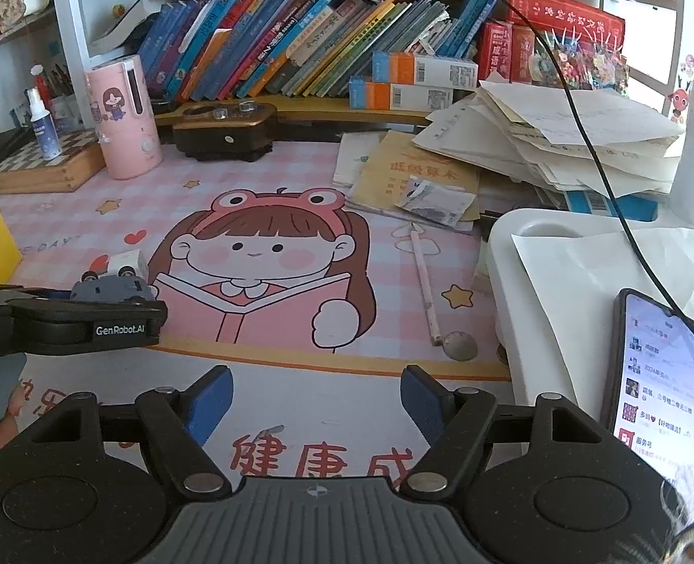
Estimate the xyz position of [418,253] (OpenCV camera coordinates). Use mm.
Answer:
(60, -24, 314)

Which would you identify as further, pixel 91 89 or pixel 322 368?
pixel 91 89

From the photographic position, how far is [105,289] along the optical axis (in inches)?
8.75

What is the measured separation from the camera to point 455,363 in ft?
0.78

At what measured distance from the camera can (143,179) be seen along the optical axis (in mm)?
436

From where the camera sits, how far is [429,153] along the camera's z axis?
440 millimetres

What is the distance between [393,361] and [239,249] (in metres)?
0.17

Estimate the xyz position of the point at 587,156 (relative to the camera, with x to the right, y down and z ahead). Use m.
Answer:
(0.200, -0.101, 0.255)

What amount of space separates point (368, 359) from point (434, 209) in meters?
0.18

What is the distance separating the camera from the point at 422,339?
9.99 inches

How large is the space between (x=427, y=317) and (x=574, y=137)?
203 millimetres

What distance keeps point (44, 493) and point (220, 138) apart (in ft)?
1.53

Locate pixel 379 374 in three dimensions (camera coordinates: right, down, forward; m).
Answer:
(0.021, 0.057, 0.233)

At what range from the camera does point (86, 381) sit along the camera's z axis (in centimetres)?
21.7

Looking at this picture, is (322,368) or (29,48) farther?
(29,48)

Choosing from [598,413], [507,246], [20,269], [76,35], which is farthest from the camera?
[76,35]

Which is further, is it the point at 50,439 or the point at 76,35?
the point at 76,35

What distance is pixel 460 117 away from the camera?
0.43 m

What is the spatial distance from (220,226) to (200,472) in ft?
1.05

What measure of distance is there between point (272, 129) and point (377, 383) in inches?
14.56

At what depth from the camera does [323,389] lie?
0.23 m

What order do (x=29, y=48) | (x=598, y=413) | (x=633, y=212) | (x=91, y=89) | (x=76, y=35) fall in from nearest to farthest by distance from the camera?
(x=598, y=413)
(x=633, y=212)
(x=91, y=89)
(x=76, y=35)
(x=29, y=48)

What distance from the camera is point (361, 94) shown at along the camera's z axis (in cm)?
48.0
